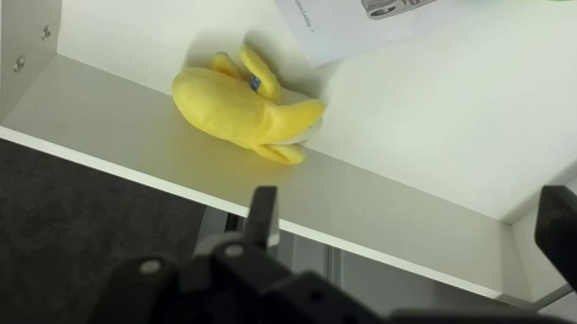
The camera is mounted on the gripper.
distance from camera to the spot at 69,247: 193 centimetres
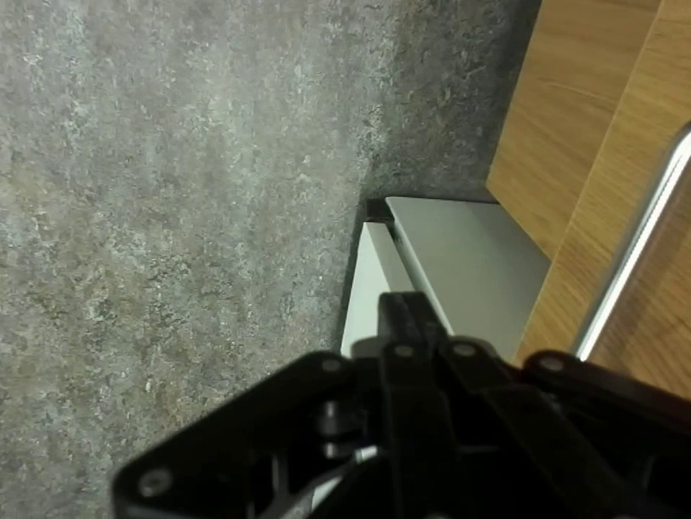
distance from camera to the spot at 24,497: 133 centimetres
